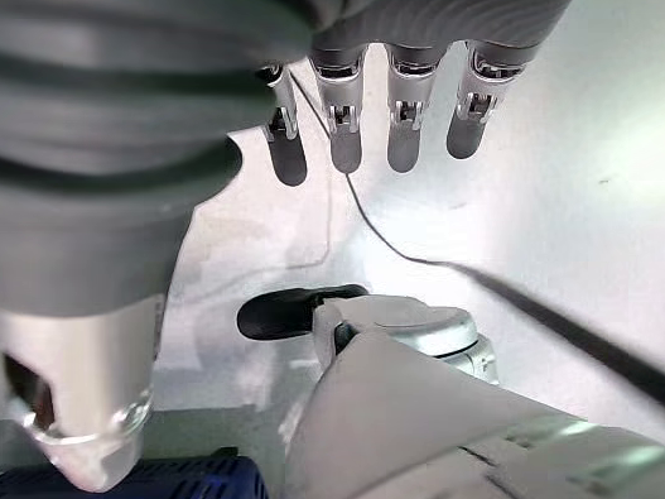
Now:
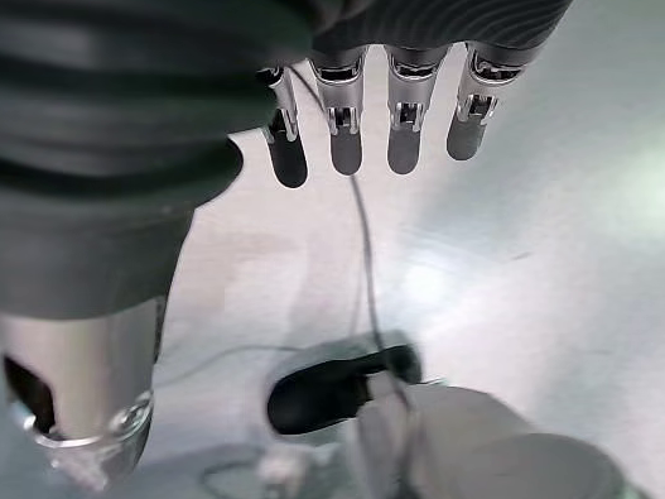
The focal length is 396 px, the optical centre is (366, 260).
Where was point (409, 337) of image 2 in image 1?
[363, 278]
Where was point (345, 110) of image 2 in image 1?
on the gripper
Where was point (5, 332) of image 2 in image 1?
on the gripper
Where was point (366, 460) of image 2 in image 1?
[314, 349]
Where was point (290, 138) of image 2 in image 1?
on the gripper
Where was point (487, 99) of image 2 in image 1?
on the gripper
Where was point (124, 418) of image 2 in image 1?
on the gripper
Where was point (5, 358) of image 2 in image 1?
on the gripper
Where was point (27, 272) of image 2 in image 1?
on the gripper
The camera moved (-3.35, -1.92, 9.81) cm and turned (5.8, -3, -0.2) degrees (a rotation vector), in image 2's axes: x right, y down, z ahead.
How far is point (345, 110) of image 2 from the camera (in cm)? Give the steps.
Same point in image 1: it moves with the camera, so can't triangulate
Depth ~ 14.0 cm
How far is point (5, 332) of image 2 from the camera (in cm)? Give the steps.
Same point in image 1: it moves with the camera, so can't triangulate
Depth ~ 6.3 cm
